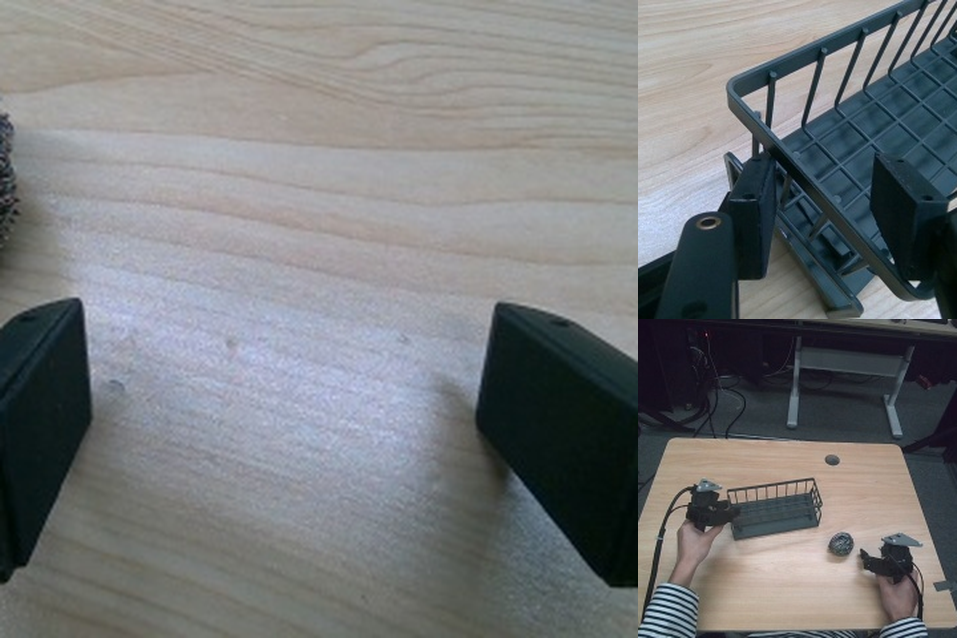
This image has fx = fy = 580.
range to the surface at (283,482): 10.5 cm
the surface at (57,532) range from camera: 9.4 cm
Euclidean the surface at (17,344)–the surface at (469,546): 8.2 cm
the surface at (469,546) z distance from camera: 10.5 cm
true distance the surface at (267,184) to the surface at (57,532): 8.5 cm
